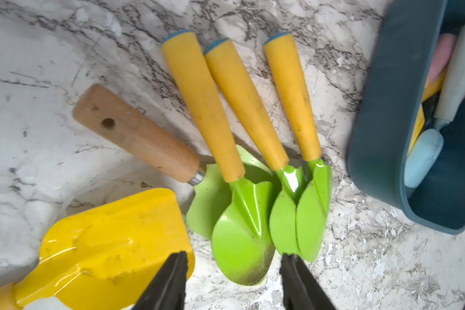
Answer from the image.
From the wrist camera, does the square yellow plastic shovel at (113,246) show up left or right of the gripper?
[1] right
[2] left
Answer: [2]
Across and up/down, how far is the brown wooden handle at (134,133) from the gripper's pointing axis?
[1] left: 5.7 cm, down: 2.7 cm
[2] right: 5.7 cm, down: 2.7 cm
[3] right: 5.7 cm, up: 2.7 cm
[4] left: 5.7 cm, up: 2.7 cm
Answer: [4]
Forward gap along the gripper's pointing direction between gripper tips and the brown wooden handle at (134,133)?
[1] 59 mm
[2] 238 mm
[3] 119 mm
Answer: [1]
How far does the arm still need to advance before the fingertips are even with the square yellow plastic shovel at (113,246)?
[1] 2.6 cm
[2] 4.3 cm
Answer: [2]
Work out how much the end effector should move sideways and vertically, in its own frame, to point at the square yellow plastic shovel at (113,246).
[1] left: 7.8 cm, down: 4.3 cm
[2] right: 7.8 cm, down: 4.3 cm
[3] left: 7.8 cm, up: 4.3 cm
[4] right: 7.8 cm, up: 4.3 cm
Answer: [1]
